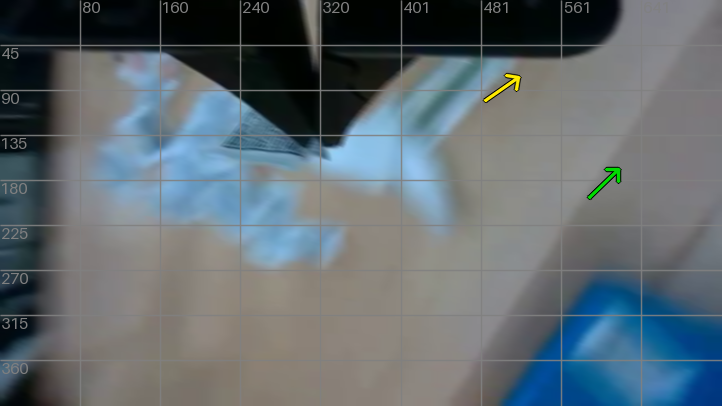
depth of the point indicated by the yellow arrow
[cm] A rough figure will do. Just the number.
19
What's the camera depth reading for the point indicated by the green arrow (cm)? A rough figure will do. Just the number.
17
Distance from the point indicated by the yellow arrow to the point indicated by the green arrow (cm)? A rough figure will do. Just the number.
7
